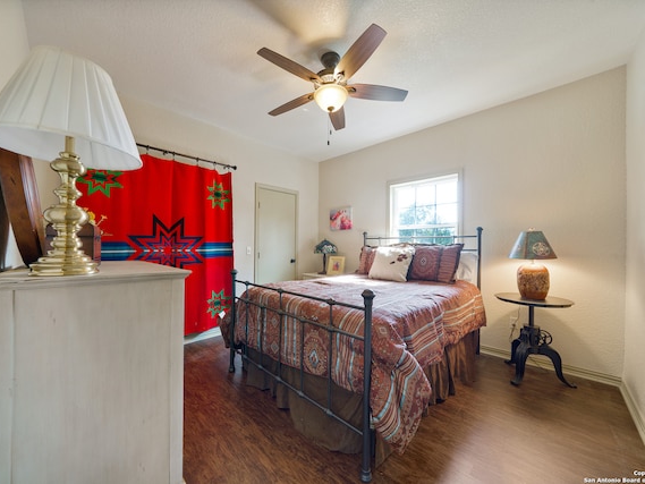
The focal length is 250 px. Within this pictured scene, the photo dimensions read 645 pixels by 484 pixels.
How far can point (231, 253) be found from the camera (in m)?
3.33

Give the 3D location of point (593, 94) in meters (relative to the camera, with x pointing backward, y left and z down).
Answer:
(-2.31, -2.42, -1.32)

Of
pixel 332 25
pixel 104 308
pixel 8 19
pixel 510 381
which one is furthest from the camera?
pixel 510 381

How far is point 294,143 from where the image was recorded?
12.5 ft

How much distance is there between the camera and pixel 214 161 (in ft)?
10.7

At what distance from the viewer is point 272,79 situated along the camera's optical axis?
230cm

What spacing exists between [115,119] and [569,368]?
3698 mm

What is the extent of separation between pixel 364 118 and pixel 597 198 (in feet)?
7.73

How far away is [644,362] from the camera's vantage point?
1.69m

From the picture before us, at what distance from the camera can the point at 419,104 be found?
2762 millimetres

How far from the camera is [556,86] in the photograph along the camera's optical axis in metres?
2.47

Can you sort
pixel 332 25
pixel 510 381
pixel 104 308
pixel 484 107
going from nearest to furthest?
1. pixel 104 308
2. pixel 332 25
3. pixel 510 381
4. pixel 484 107

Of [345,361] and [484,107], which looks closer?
[345,361]

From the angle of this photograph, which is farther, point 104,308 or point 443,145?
point 443,145

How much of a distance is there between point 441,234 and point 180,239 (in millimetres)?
3165

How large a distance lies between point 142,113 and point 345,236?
3053mm

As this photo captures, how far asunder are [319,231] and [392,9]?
10.9ft

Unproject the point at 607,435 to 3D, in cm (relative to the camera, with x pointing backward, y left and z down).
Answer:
(-160, -176, 120)

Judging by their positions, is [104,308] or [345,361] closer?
[104,308]

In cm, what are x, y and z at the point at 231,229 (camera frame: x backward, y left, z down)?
(-334, 120, -17)

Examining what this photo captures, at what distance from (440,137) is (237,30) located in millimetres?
2551

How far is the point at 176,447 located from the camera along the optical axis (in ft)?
2.99

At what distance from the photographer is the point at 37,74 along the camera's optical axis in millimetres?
687
